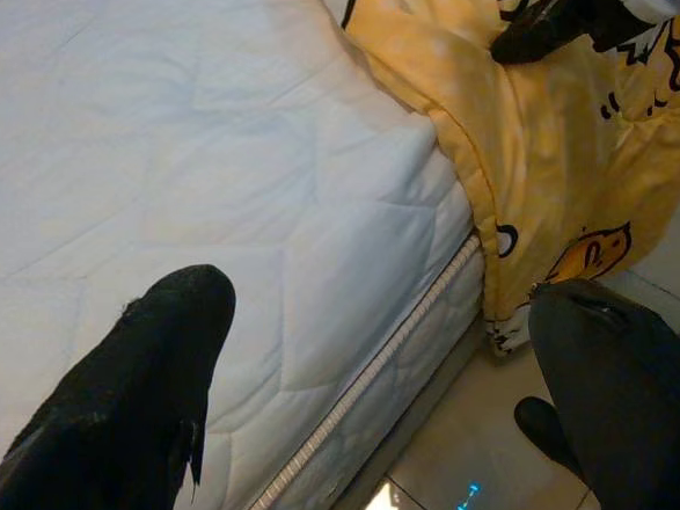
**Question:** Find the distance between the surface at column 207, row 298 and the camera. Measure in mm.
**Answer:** 87 millimeters

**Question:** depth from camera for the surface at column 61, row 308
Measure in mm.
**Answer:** 279 millimeters

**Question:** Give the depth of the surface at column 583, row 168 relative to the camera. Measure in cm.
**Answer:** 40.9 centimeters

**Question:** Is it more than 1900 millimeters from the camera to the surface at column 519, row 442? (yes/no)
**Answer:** no

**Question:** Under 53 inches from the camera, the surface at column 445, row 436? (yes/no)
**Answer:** yes

